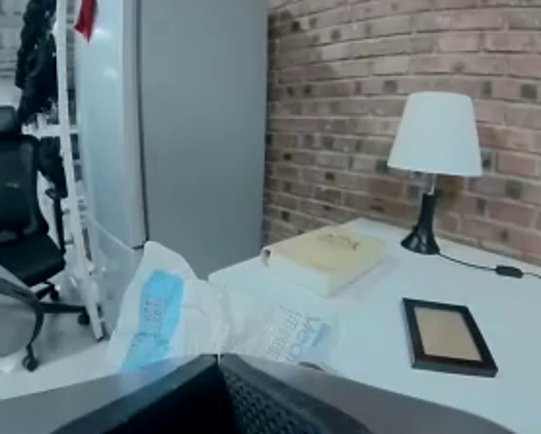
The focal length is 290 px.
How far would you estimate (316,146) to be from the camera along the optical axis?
1012mm

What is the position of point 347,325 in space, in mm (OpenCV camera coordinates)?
(117, 162, 430)

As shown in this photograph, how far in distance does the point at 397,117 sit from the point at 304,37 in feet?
1.42

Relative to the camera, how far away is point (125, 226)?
78.5cm

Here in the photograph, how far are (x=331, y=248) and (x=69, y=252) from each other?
65.47 inches

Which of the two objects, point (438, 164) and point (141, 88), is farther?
point (141, 88)

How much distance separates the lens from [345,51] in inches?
33.77

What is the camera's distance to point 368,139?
34.73 inches

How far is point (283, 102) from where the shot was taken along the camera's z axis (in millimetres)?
1061

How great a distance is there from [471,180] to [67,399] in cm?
88.8

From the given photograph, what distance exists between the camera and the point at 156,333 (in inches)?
4.67

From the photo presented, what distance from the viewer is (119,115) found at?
67.2cm

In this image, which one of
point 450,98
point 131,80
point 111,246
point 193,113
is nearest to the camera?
point 450,98

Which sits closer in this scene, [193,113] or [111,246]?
[193,113]

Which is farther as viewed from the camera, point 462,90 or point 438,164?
point 462,90

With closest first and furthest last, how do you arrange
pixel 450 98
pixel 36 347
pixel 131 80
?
pixel 450 98 → pixel 131 80 → pixel 36 347

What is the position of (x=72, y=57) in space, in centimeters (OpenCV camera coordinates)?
(-75.2, -62.7, 90.2)

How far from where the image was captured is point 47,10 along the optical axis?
0.94 metres

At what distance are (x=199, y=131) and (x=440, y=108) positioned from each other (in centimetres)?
63.5

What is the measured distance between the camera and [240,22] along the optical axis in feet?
2.78

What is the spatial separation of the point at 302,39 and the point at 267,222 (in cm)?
71.9

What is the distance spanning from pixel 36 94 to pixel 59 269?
839mm

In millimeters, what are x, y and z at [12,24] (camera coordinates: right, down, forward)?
(-3417, -2650, 2637)
